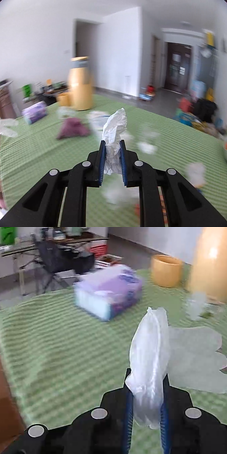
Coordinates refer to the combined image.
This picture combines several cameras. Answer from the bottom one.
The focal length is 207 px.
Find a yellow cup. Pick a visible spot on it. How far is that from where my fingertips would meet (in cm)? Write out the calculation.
Where the fingertips would meet: at (144, 376), depth ~ 13.1 cm
Yellow cup: at (166, 270), depth ~ 59.3 cm
Ahead = object depth - fingertip depth = 59.3 - 13.1 = 46.2 cm
Right of the fingertips ~ 6.6 cm
Down from the fingertips ~ -18.8 cm
Straight-line distance = sqrt(ahead**2 + right**2 + down**2) = sqrt(46.2**2 + 6.6**2 + (-18.8)**2) = 50.3 cm
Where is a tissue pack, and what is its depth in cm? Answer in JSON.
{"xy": [109, 292], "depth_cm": 41.6}
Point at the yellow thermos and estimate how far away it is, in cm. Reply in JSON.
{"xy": [218, 255], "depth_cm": 50.1}
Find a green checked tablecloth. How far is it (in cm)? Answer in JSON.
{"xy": [67, 352], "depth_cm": 33.4}
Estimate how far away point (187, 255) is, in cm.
309.9
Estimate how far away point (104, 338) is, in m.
0.381
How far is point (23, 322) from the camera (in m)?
0.374
